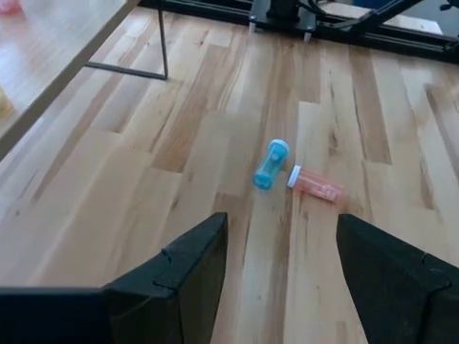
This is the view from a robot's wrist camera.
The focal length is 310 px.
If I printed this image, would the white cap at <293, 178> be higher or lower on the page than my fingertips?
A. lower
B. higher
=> B
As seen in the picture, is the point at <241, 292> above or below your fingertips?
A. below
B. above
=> A
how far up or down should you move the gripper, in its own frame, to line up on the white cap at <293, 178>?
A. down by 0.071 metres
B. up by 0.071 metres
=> A
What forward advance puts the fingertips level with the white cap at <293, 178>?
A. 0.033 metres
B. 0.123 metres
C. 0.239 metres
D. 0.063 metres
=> C
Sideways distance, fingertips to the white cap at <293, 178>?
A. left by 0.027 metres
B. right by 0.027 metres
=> B
